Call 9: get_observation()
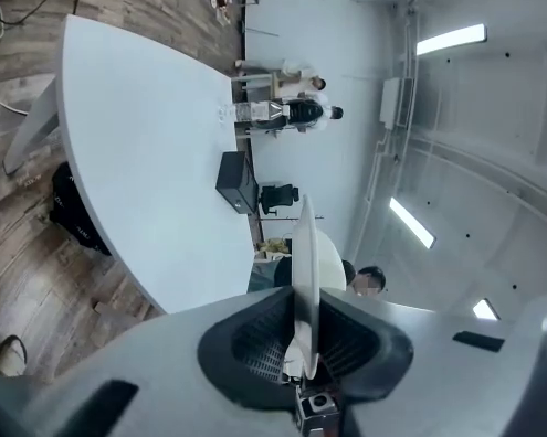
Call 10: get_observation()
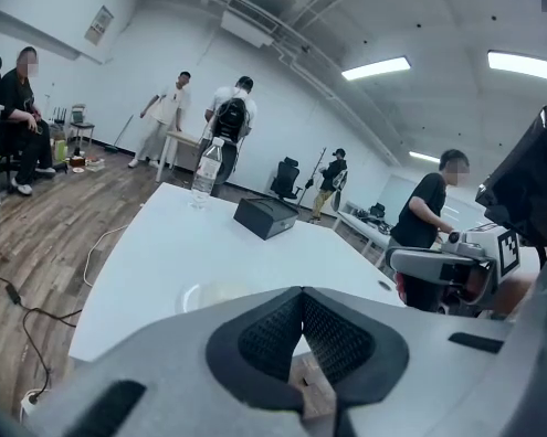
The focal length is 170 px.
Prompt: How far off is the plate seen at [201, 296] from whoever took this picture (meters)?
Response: 0.27 metres.

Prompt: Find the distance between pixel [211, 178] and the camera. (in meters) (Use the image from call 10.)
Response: 0.49 metres.

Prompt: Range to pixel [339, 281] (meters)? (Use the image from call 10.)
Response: 0.47 metres.

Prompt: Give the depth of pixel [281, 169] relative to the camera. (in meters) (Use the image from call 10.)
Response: 3.52 metres.

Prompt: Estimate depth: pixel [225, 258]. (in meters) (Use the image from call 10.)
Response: 0.38 metres.

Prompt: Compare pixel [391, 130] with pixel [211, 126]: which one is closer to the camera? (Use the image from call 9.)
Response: Pixel [211, 126].

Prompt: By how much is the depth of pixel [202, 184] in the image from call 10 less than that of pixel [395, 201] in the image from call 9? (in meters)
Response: 1.98 metres.

